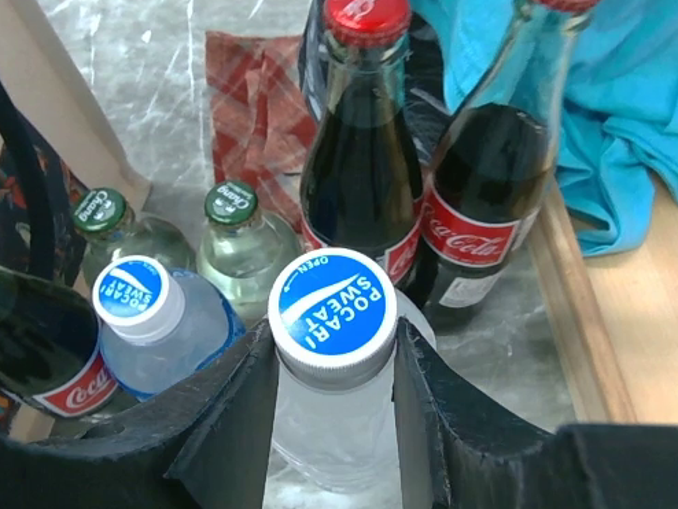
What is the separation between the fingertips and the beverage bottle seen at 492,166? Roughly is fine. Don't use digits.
one hundred thirty-two millimetres

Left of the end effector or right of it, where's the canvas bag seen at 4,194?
left

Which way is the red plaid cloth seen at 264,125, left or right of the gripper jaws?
left

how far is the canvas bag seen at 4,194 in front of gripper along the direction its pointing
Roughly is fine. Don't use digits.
one hundred thirty-six millimetres

